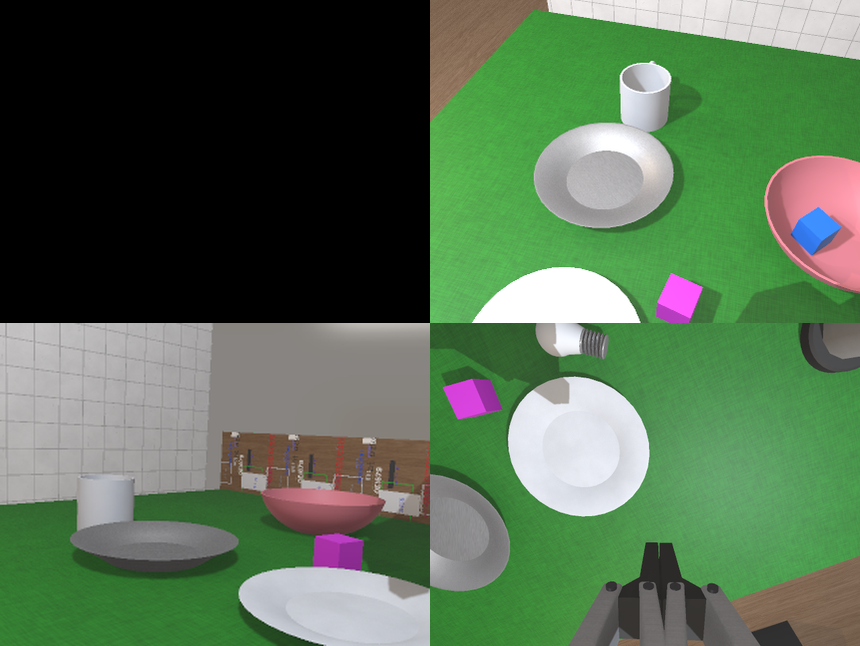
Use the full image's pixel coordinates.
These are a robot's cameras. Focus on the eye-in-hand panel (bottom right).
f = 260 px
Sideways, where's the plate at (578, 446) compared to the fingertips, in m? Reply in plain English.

Approximately 0.099 m to the left.

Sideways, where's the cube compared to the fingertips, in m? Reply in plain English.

Approximately 0.206 m to the left.

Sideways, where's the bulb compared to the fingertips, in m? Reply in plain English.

Approximately 0.089 m to the left.

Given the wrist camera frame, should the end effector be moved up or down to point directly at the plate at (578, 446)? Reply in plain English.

In the picture, up.

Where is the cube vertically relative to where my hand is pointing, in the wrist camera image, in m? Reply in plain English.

Estimate: 0.094 m up.

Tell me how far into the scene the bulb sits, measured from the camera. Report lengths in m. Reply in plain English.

0.275 m from the camera.

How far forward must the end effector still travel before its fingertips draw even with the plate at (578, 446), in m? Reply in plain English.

Approximately 0.210 m.

